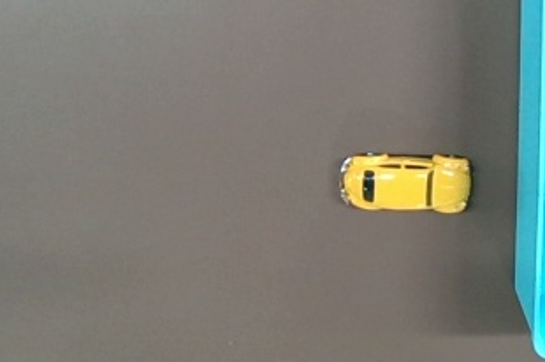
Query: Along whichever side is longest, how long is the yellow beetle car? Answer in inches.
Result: 4 inches.
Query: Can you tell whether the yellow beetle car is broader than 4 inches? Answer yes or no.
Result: No.
